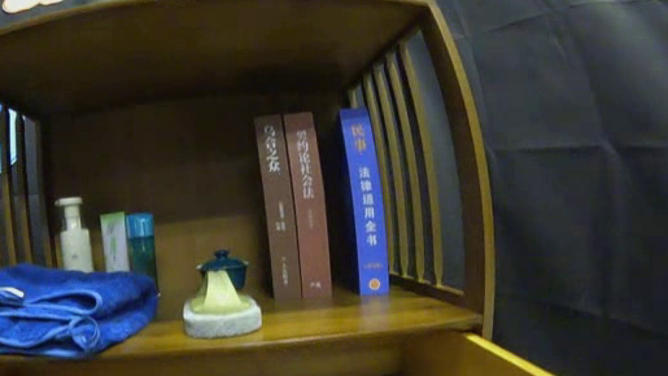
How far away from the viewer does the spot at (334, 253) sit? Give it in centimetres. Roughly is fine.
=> 62 centimetres.
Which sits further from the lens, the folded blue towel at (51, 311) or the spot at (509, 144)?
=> The spot at (509, 144).
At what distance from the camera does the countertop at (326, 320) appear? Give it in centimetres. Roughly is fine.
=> 39 centimetres.
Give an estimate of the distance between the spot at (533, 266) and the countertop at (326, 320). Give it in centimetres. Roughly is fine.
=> 71 centimetres.
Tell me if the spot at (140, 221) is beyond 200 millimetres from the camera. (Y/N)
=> Y.
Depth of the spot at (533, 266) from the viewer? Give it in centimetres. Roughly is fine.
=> 91 centimetres.
